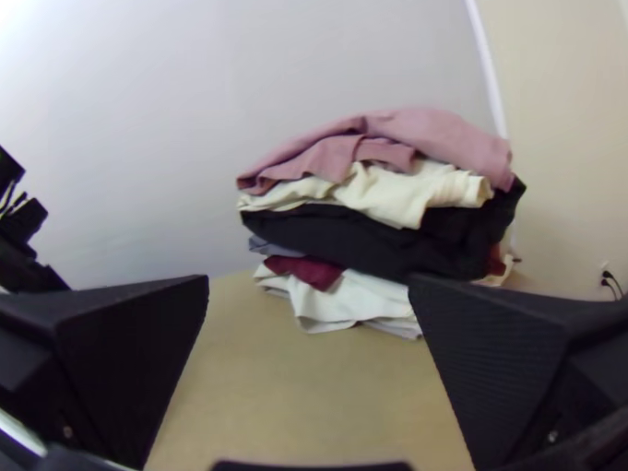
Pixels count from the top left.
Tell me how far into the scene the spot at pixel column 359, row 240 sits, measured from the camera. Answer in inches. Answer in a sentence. As far as I can tell, the spot at pixel column 359, row 240 is 11.9 in from the camera.
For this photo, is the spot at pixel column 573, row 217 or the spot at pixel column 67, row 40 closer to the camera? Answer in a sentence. Looking at the spot at pixel column 573, row 217 and the spot at pixel column 67, row 40, what sits nearer the lens is the spot at pixel column 67, row 40.
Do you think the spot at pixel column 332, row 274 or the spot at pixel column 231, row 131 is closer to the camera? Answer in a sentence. Looking at the spot at pixel column 332, row 274 and the spot at pixel column 231, row 131, what sits nearer the lens is the spot at pixel column 332, row 274.
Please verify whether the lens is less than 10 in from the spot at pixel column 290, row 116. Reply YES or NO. NO
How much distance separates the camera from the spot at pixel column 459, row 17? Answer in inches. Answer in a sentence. The spot at pixel column 459, row 17 is at a depth of 21.6 in.
